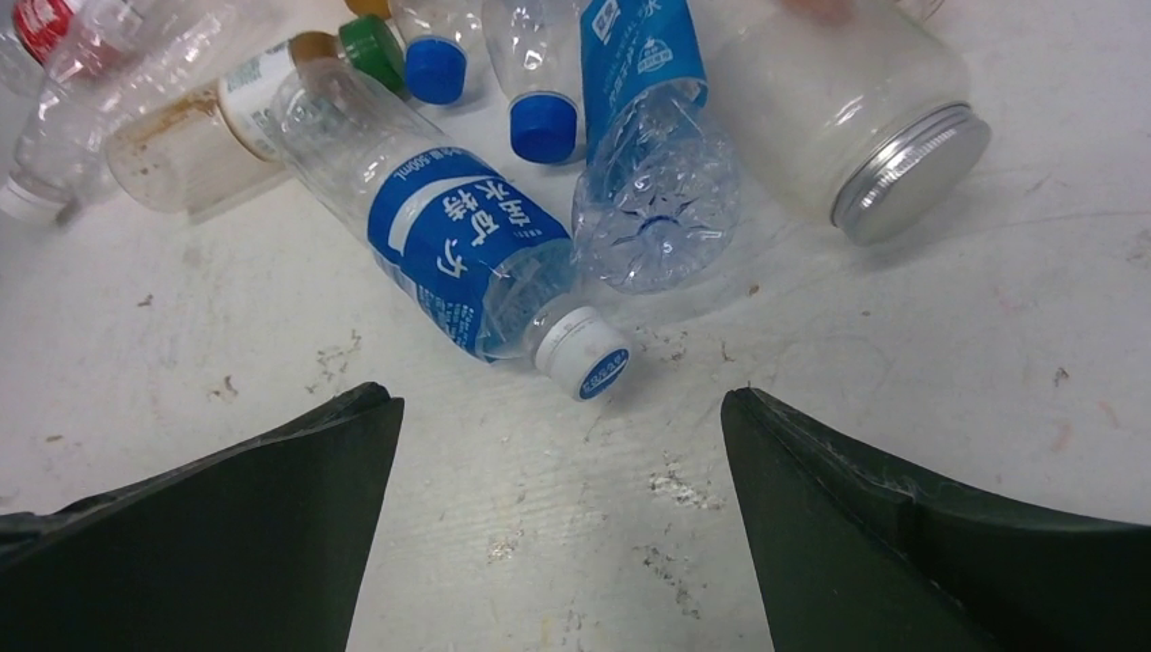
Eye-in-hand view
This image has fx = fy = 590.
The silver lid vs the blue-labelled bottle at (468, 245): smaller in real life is the silver lid.
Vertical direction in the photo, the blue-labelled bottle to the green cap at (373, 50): up.
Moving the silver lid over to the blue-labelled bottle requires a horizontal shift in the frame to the left.
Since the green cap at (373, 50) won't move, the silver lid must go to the left in the image to meet it.
